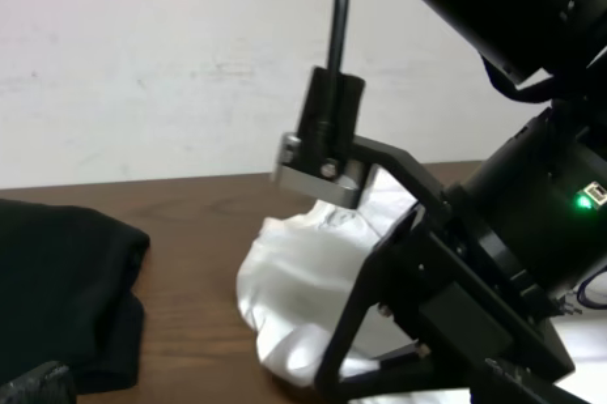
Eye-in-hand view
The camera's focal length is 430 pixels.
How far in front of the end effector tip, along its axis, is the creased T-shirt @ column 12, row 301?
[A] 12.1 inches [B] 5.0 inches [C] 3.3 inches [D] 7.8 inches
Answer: D
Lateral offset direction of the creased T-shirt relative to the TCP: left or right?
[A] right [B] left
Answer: B
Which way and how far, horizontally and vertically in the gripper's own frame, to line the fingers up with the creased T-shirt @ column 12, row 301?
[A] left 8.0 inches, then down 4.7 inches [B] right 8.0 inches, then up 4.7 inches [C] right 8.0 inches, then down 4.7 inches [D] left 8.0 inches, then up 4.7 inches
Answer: A
